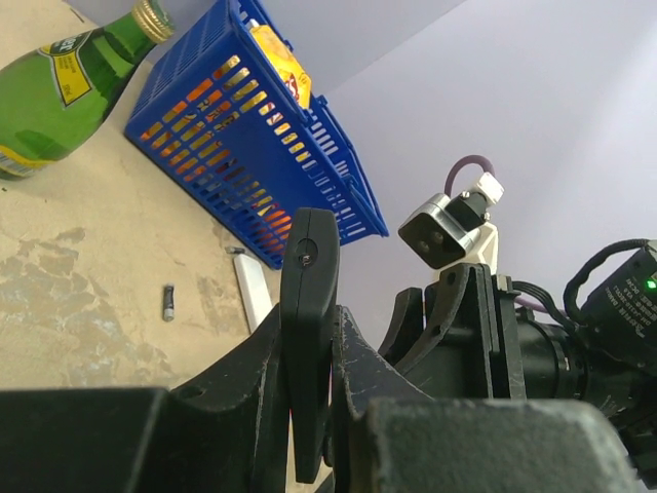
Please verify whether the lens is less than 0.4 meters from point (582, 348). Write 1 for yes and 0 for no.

1

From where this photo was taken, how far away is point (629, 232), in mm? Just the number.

696

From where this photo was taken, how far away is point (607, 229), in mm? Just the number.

708

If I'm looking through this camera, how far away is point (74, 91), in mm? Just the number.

282

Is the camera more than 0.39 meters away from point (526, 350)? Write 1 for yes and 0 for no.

0

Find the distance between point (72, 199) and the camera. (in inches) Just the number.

14.7

